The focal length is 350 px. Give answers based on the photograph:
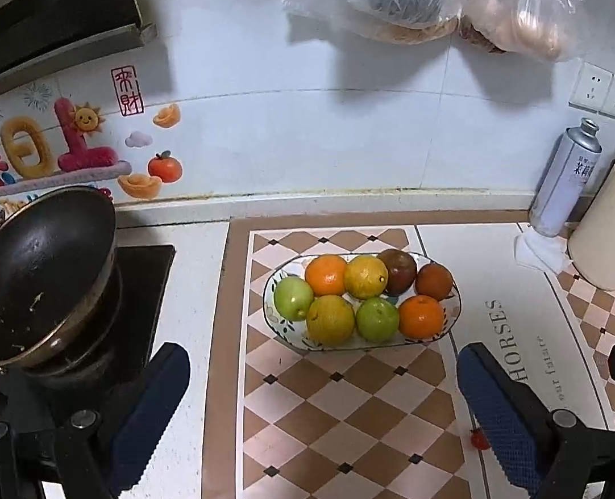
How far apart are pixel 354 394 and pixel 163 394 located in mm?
356

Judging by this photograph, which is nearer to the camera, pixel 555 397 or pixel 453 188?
pixel 555 397

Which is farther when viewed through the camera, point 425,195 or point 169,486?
point 425,195

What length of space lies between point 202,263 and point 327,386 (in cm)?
28.4

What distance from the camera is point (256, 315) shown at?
0.489 m

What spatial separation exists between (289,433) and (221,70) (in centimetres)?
48.1

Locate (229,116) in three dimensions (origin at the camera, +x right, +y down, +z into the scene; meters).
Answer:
(-0.117, -0.199, 0.488)

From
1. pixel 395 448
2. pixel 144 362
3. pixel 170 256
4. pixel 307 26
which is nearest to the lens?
pixel 395 448

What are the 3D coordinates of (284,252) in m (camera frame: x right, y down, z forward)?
(-0.037, 0.006, 0.569)

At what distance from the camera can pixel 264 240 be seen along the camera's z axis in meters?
0.587

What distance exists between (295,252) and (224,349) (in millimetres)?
200

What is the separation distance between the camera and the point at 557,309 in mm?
471

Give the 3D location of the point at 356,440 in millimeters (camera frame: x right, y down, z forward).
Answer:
(55, 226, 365)

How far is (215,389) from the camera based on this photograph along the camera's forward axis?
16.19 inches

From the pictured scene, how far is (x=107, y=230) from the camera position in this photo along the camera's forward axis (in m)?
0.421

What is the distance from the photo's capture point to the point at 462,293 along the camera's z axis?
505mm

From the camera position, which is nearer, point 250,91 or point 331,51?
point 331,51

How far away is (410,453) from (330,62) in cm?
51.6

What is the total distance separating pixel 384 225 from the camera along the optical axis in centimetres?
60.7

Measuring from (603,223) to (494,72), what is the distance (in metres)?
0.325

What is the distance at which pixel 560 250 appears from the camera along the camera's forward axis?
55.0 cm

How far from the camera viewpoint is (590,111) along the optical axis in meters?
0.459

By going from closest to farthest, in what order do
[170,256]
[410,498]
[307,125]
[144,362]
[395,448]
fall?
[410,498] < [395,448] < [144,362] < [307,125] < [170,256]
